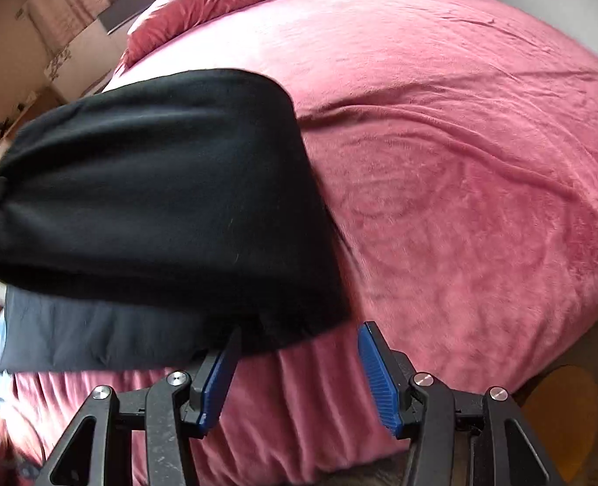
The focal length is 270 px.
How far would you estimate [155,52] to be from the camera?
0.692 m

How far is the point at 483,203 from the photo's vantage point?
15.9 cm

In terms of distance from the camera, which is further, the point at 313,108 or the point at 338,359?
the point at 313,108

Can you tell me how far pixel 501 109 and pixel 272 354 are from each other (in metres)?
0.311

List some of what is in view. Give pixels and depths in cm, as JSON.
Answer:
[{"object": "folded pants", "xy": [161, 213], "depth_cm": 10.1}]

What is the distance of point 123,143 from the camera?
0.359 ft

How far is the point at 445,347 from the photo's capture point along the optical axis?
127 millimetres

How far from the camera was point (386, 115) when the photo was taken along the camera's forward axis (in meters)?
0.215

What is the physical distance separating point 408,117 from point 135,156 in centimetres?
21.6

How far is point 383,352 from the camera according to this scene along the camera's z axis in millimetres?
88

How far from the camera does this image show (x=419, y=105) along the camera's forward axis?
0.214 metres

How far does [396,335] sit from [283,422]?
0.272ft

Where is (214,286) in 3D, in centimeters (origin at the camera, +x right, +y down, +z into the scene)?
(-3.4, 1.7, 10.4)

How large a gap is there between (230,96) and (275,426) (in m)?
0.188

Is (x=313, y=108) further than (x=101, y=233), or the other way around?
(x=313, y=108)

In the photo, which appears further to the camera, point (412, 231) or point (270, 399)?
point (412, 231)

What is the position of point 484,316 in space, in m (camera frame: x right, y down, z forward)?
(0.111, 0.043, 0.128)

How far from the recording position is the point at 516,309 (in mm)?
123
